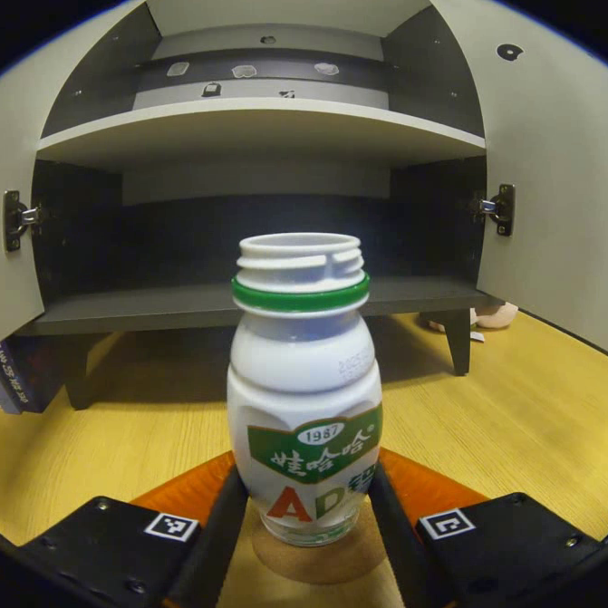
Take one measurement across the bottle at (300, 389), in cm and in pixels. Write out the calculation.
Physical size ≈ 4.5 cm
Edges: (227, 389), (381, 389)
Size in the image = 381 - 227 = 154 px
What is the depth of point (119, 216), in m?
0.367
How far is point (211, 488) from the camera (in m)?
0.094
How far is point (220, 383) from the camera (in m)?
0.303
